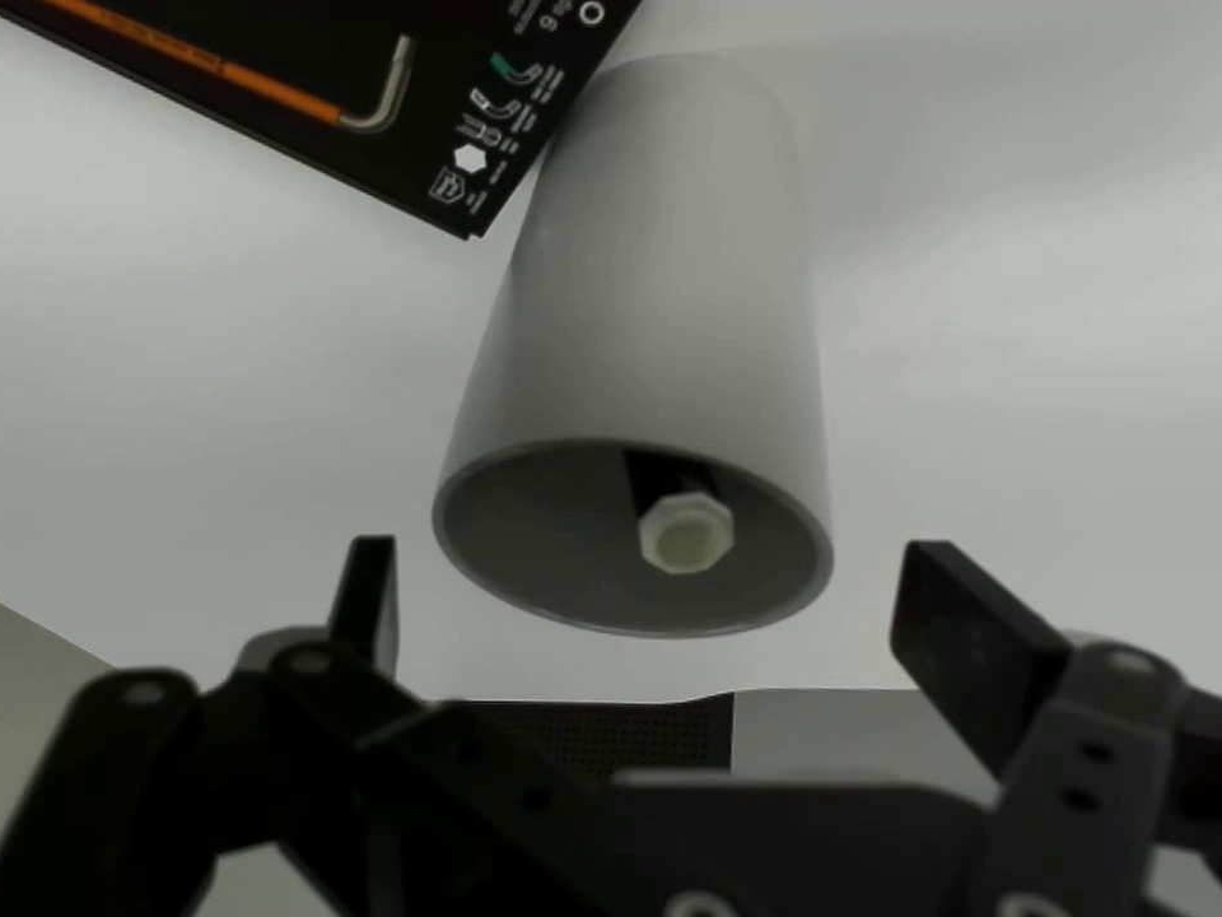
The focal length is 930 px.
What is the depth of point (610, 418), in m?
0.169
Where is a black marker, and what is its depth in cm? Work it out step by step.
Pixel: (685, 525)
Edge pixels: (672, 455), (693, 573)
Apparent span = √((693 − 672)² + (573 − 455)²) = 120 px
True span ≈ 2.2 cm
Depth = focal length × true span / apparent span = 930 × 2.2 / 120 = 17.1 cm
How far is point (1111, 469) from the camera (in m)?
0.340
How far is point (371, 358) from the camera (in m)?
0.366
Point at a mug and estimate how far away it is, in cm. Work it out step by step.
Pixel: (676, 280)
Edge pixels: (474, 363), (815, 337)
Apparent span = √((815 − 474)² + (363 − 337)²) = 342 px
True span ≈ 7.2 cm
Depth = focal length × true span / apparent span = 930 × 7.2 / 342 = 19.6 cm
